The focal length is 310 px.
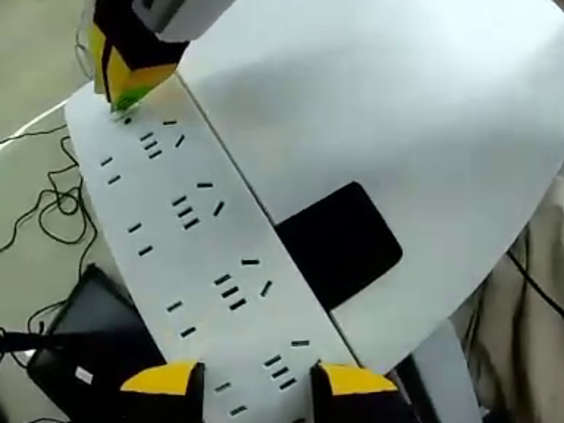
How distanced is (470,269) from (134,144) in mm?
206

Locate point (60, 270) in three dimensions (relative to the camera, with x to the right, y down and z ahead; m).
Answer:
(-0.689, 0.184, 0.776)

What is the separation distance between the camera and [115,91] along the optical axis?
12.1cm

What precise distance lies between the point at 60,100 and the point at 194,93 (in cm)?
122.1

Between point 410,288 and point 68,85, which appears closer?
point 410,288

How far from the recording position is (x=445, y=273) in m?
0.16

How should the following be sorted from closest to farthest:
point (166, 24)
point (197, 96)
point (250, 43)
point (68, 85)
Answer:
point (166, 24)
point (197, 96)
point (250, 43)
point (68, 85)

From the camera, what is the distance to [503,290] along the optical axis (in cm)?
26.8

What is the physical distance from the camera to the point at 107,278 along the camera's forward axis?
29.90 inches

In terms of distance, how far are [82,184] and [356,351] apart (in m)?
1.02

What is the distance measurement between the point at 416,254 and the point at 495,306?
20.4 cm

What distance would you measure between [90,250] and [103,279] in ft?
0.43

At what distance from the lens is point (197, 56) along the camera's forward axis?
0.18m

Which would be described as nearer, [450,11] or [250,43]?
[250,43]

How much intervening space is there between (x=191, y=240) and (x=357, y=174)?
0.10 meters

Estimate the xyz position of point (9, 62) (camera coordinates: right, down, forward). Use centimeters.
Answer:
(-142.1, -83.1, 101.4)

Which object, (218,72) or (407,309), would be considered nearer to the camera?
(407,309)

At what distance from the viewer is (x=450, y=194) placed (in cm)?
17.7

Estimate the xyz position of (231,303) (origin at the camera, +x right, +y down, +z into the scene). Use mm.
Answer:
(-21, 39, 127)

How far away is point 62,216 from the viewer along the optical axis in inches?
32.59

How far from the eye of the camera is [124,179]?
0.14 m

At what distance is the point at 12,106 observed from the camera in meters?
0.93

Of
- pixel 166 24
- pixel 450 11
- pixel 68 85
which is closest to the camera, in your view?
pixel 166 24
